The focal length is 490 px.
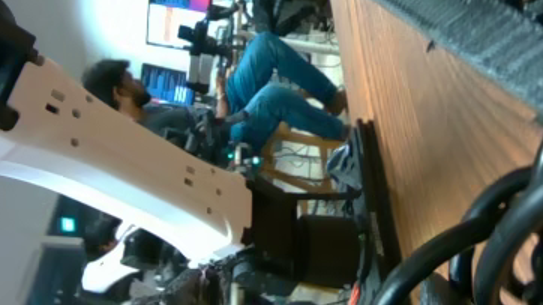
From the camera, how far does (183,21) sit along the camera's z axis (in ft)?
9.451

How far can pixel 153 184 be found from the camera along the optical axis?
34.4cm

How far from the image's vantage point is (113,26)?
4.088 m

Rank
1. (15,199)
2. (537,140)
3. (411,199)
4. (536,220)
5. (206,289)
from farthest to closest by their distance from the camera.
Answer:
(15,199) → (411,199) → (537,140) → (206,289) → (536,220)

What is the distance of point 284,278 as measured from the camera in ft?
1.398

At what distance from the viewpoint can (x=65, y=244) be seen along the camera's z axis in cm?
484.3

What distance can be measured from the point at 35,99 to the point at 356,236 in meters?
0.288

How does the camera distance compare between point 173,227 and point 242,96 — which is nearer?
point 173,227

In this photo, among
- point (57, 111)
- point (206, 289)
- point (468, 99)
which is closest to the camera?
point (206, 289)

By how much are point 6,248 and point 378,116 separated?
484.6 cm

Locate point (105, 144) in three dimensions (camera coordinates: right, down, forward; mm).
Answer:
(-104, -6, 321)

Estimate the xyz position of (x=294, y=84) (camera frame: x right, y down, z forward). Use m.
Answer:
(0.114, -0.314, 2.237)

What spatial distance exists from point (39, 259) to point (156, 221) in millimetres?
4919

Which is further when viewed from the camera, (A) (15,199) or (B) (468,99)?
(A) (15,199)

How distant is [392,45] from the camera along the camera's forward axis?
52.3cm

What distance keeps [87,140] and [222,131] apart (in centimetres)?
166.4

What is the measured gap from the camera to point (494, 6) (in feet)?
0.208

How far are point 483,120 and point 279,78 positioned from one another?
189.8cm

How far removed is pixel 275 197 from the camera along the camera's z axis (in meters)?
0.423

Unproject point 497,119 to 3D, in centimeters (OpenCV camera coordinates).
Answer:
(15.7, -2.3, 32.2)

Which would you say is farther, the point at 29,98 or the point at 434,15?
the point at 29,98

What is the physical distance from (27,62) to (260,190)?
19.8 centimetres

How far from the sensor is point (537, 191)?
0.202ft
